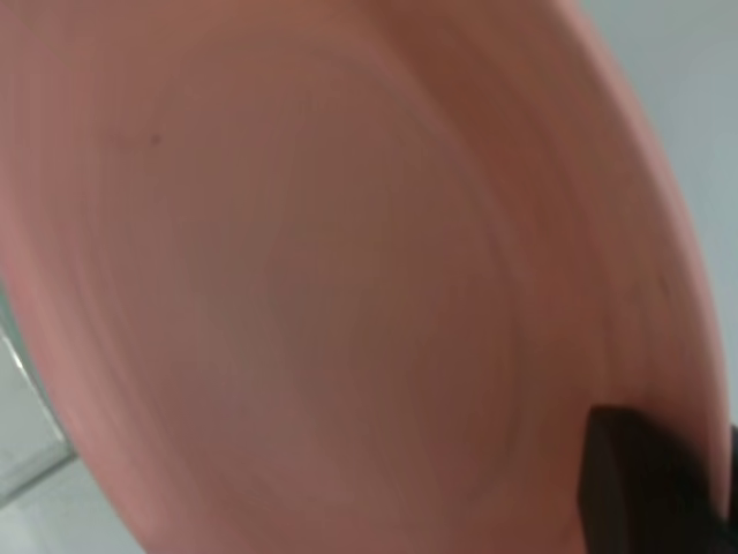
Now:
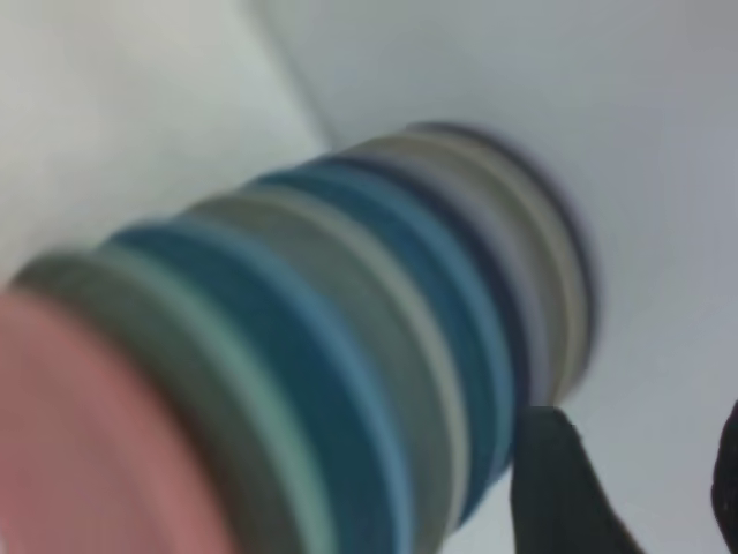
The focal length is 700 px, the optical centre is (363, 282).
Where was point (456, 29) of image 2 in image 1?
out of view
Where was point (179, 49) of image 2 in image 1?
out of view
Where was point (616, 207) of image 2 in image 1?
[647, 70]
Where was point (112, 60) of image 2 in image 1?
out of view
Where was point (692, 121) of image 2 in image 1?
out of view
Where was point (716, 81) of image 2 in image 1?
out of view
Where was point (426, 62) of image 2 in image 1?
out of view
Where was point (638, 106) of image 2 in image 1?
out of view
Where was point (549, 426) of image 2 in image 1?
on the gripper
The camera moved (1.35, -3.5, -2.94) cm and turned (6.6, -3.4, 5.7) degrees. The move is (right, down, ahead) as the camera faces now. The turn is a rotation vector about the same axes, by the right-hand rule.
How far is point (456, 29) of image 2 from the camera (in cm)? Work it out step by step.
Match in image 1: out of view, so can't triangulate
Depth by eye ≈ 37.1 cm
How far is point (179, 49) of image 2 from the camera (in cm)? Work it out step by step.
Match in image 1: out of view, so can't triangulate
Depth by eye ≈ 46.0 cm
